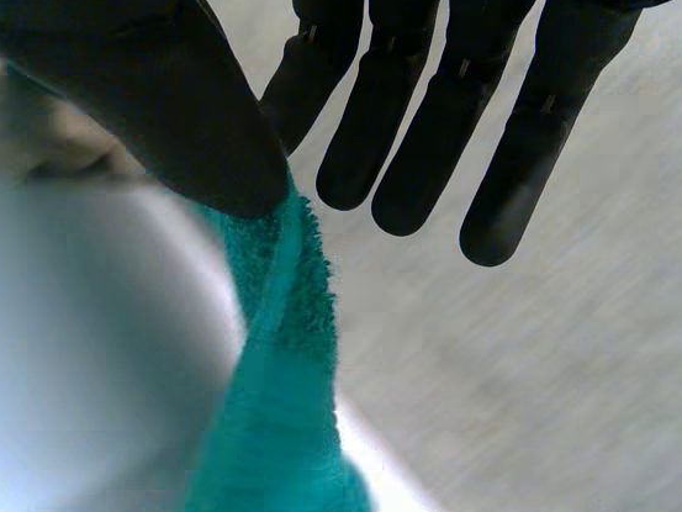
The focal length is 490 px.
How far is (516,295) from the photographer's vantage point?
1.882ft

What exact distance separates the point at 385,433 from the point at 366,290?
7.29 inches

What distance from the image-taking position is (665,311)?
0.521 meters

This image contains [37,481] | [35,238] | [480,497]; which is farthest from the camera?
[480,497]

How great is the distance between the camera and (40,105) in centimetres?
58.4

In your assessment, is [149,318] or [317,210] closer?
[149,318]

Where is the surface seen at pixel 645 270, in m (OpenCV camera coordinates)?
(0.332, 0.016, 0.527)

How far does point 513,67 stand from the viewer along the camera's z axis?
570mm

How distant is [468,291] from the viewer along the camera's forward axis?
0.591 metres

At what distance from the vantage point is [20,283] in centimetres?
41.0

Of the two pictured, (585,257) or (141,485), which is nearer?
(141,485)

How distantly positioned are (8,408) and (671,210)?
62.8 cm

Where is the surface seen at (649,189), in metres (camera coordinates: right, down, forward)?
(0.335, -0.072, 0.524)

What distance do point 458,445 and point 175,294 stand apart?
38.7cm

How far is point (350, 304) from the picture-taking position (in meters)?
0.639

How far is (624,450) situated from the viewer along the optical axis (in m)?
0.538

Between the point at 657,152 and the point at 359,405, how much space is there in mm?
457

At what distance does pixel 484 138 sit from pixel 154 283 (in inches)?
16.63

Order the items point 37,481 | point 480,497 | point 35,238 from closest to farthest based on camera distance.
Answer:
1. point 37,481
2. point 35,238
3. point 480,497

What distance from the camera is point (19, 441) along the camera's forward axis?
312 millimetres

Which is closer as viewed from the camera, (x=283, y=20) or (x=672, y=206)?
(x=672, y=206)

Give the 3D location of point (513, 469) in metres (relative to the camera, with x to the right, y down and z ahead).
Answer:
(0.205, 0.253, 0.577)

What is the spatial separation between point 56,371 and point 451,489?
0.468 metres
